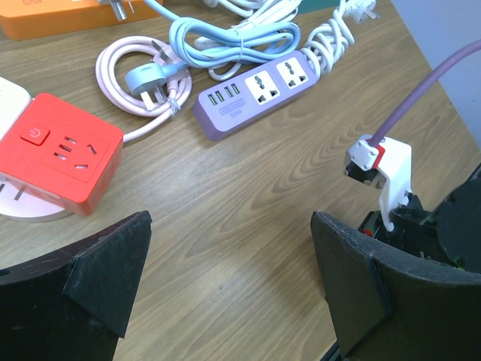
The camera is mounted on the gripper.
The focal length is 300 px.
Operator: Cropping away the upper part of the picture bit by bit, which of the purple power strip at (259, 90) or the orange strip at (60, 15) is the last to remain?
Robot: The purple power strip
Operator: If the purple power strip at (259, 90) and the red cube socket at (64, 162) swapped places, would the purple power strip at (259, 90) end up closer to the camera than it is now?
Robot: Yes
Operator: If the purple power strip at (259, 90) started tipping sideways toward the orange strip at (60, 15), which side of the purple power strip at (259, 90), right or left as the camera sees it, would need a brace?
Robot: Left
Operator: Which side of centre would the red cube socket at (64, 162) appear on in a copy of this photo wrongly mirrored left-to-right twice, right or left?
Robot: Left
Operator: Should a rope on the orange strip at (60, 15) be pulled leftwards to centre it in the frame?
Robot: No
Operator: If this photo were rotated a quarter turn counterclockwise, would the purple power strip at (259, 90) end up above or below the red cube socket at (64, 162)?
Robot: Above
